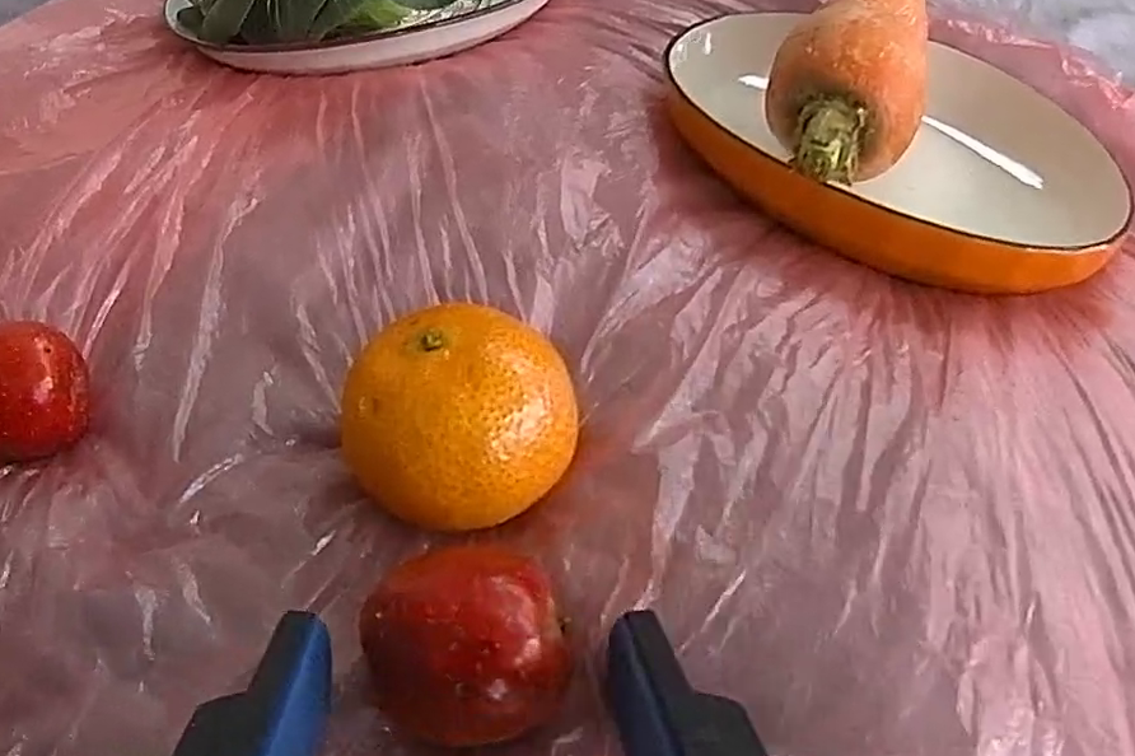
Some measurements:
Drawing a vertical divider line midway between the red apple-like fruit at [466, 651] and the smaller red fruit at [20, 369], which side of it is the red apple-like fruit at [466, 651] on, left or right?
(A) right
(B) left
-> A
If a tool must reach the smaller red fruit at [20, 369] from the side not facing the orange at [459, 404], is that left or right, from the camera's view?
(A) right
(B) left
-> B
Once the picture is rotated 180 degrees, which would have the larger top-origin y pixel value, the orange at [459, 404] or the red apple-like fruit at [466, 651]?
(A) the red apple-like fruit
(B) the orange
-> B
